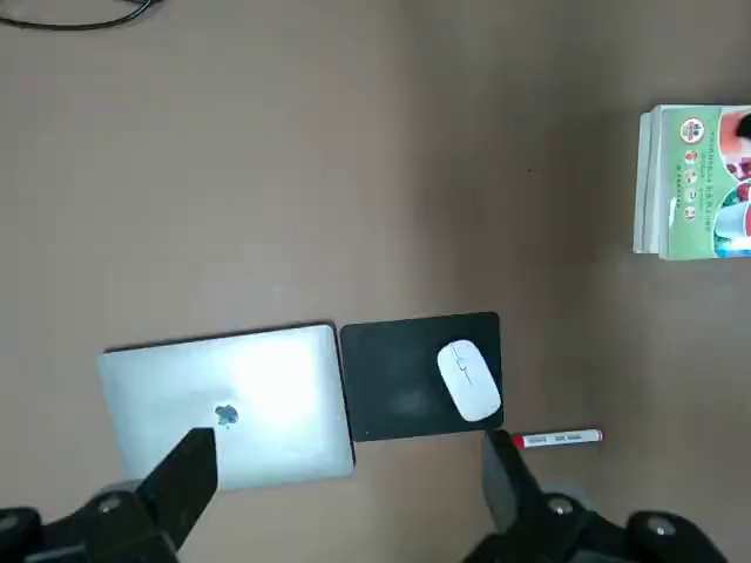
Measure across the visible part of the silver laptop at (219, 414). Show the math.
Actual size ≈ 30.4 cm
Opposite edges: (115, 428), (343, 399)
Apparent size = √((343 − 115)² + (428 − 399)²) = 230 px
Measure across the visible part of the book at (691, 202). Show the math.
Actual size ≈ 17.7 cm
Opposite edges: (691, 106), (691, 258)
Apparent size = 258 − 106 = 152 px
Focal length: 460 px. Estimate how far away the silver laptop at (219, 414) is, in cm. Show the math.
Depth = focal length × actual size ÷ apparent size = 460 × 30.4 ÷ 230 = 60.8 cm
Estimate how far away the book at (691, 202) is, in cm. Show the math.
Depth = focal length × actual size ÷ apparent size = 460 × 17.7 ÷ 152 = 53.6 cm
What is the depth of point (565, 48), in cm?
54.5
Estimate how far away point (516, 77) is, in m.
0.548
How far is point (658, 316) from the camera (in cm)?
60.1
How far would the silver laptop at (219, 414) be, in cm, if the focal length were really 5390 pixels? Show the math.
Depth = focal length × actual size ÷ apparent size = 5390 × 30.4 ÷ 230 = 712.4 cm
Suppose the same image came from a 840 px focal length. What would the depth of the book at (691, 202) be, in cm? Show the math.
Depth = focal length × actual size ÷ apparent size = 840 × 17.7 ÷ 152 = 97.8 cm
